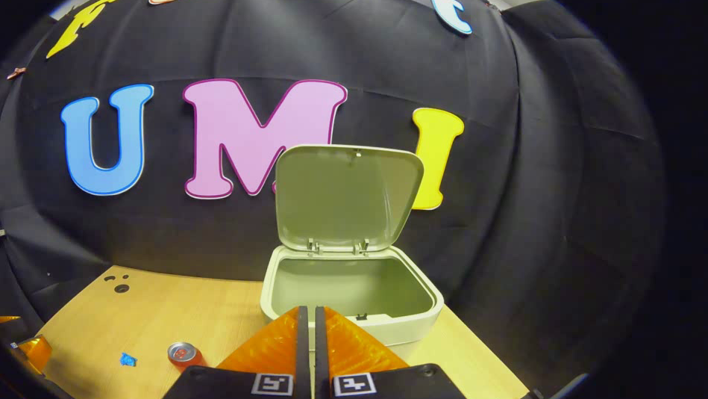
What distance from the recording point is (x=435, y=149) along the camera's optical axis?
57.7 cm

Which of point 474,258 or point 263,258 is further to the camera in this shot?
point 474,258

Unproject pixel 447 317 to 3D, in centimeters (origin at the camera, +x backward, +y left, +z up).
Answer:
(-53.5, -26.5, -34.4)

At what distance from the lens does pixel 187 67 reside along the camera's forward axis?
346mm

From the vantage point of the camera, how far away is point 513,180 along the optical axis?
694 millimetres

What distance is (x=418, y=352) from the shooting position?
409 millimetres

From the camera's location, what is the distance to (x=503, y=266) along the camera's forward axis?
0.707 meters

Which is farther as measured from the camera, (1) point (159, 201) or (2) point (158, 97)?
(1) point (159, 201)

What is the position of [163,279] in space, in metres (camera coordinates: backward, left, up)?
(-0.542, 0.596, -0.293)

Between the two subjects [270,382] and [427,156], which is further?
[427,156]

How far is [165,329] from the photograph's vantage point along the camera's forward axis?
35.3 cm

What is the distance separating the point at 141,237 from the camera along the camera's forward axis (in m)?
0.463

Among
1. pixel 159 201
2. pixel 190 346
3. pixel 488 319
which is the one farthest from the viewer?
pixel 488 319

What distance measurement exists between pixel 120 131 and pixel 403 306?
699 millimetres

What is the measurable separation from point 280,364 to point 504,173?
84.4 centimetres

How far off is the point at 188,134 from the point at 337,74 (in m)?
0.355

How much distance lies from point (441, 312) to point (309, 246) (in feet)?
1.498

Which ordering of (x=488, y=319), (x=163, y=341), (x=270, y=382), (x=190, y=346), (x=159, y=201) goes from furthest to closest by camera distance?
(x=488, y=319), (x=159, y=201), (x=163, y=341), (x=190, y=346), (x=270, y=382)

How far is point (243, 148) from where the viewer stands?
45.4cm

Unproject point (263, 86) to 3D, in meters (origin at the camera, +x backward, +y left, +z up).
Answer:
(-0.418, 0.174, 0.268)

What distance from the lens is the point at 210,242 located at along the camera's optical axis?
0.536 m

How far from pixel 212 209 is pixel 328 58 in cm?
47.4

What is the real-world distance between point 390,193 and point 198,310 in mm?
574
